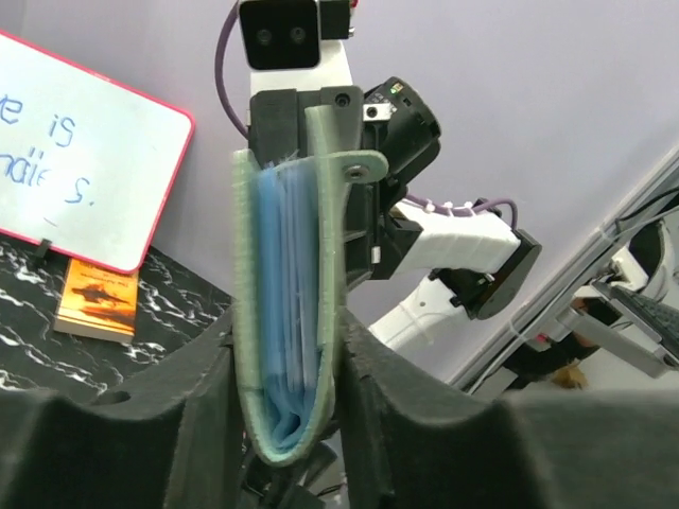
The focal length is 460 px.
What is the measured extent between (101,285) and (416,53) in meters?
0.601

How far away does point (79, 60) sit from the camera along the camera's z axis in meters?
0.790

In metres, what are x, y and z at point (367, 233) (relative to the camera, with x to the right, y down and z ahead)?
(0.015, -0.011, 0.257)

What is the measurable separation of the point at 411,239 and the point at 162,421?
0.360 m

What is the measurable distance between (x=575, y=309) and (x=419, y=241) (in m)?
0.489

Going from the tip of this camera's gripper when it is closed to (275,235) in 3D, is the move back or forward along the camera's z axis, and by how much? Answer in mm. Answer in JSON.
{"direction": "back", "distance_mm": 40}

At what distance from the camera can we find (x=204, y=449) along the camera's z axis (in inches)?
3.34

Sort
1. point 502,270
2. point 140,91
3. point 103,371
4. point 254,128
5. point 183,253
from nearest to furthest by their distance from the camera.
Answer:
point 254,128 → point 502,270 → point 103,371 → point 140,91 → point 183,253

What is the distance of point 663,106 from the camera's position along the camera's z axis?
26.98 inches

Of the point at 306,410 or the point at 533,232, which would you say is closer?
the point at 306,410

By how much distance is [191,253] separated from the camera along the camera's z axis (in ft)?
2.908

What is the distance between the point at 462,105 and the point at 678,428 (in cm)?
74.6

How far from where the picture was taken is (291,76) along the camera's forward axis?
0.256 m

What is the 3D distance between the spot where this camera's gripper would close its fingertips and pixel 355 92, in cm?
13.6

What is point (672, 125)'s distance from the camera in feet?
2.266

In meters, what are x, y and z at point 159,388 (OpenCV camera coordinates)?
(-0.032, 0.024, 0.078)

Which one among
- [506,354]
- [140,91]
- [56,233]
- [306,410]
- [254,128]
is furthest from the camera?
[506,354]

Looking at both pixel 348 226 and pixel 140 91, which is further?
pixel 140 91

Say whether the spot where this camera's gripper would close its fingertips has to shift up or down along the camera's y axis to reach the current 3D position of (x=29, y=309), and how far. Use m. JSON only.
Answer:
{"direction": "down", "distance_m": 0.058}

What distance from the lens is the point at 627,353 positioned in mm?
824

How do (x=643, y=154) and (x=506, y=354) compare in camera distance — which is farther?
(x=506, y=354)

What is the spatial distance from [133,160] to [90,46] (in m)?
0.240

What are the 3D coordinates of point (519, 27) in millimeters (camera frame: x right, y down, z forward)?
(255, -324, 677)

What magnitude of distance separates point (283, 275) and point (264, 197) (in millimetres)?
19

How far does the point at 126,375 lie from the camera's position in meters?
0.609

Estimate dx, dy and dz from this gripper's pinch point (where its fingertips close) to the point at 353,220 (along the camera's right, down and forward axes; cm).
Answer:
(2.3, -3.8, 10.0)

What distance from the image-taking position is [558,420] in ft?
0.111
